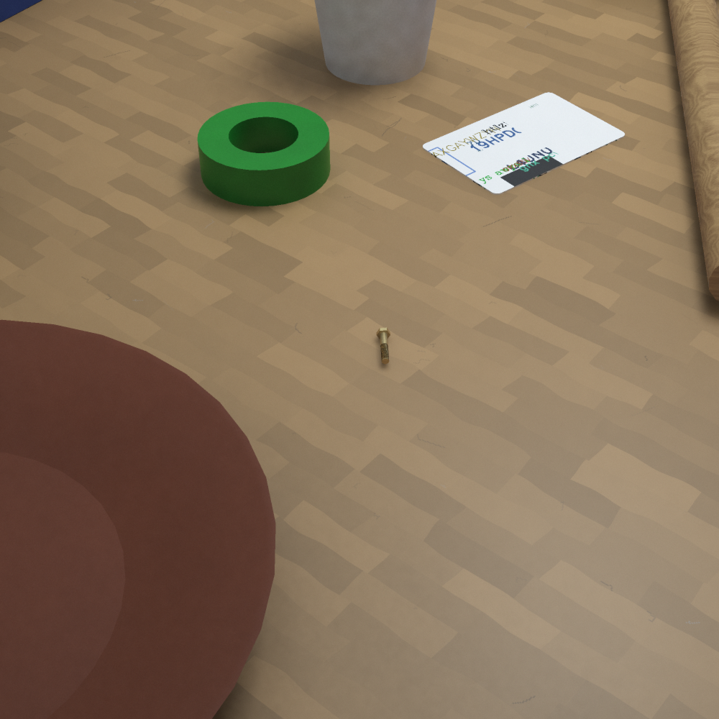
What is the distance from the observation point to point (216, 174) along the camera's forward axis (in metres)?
0.54

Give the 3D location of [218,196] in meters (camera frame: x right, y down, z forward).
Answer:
(-0.064, -0.074, 0.544)

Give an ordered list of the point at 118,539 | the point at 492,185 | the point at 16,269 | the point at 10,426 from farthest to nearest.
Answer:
the point at 492,185, the point at 16,269, the point at 10,426, the point at 118,539

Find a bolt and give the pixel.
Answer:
[384,344]

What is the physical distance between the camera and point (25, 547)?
0.39 metres

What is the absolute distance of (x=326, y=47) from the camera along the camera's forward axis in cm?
62.2

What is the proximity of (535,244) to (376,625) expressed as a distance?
21.0 centimetres

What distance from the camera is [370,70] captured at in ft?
2.02

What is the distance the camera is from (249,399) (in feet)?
1.45

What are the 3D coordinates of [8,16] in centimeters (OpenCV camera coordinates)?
(-19.9, -19.5, 68.0)

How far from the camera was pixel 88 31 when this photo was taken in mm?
669

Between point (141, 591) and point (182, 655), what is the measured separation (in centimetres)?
3.5

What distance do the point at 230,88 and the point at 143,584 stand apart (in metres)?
0.33

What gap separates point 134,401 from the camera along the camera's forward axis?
418mm

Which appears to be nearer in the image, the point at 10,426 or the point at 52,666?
the point at 52,666

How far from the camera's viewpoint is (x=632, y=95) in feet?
2.01

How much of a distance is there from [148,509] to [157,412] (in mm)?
37

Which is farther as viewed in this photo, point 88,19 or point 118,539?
point 88,19
